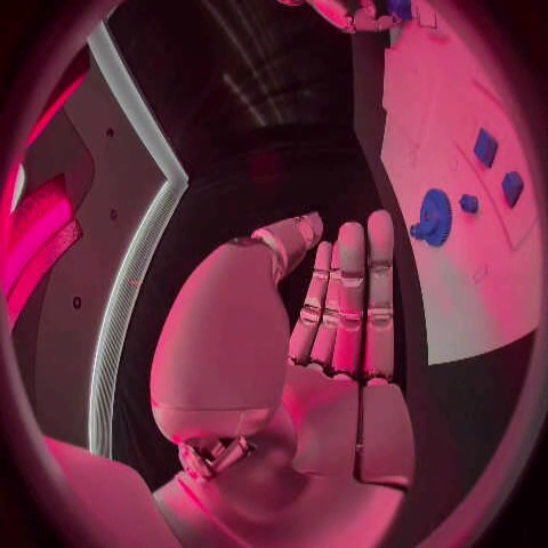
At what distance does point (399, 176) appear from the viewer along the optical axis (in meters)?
0.248

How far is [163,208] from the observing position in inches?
48.57

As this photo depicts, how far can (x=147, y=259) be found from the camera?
1.052 metres

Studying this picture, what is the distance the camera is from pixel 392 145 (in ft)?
0.823

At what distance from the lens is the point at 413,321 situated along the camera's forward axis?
0.748ft

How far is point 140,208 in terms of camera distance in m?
1.097

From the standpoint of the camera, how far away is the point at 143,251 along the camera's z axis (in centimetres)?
103.5

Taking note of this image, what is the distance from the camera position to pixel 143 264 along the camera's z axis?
1.019 m
